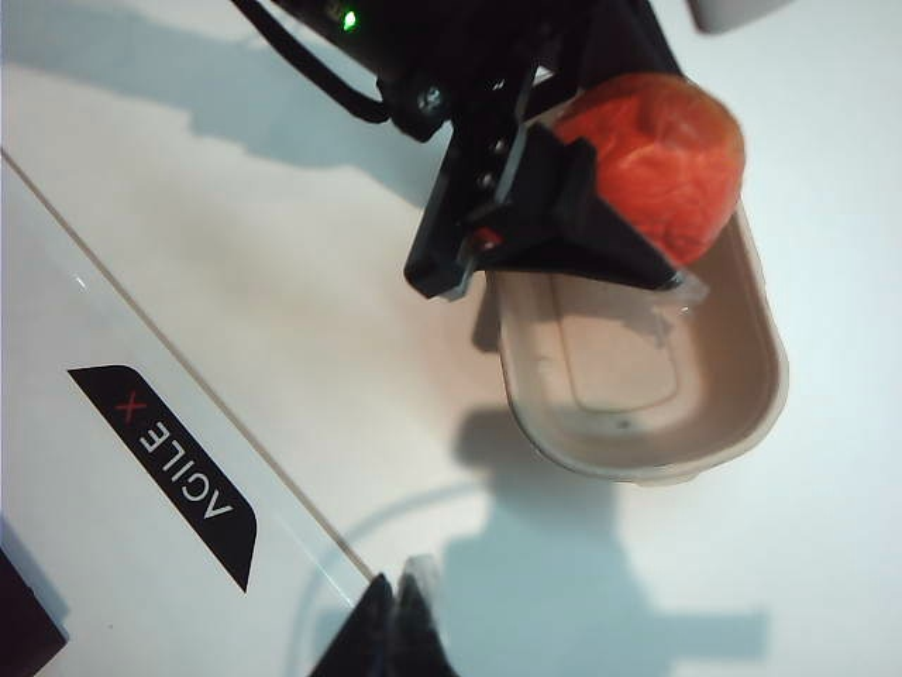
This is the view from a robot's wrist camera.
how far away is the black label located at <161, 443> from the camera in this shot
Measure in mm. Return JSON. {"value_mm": 328}
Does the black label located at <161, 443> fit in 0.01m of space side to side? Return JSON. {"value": false}
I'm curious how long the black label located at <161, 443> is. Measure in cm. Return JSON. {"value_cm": 13.0}
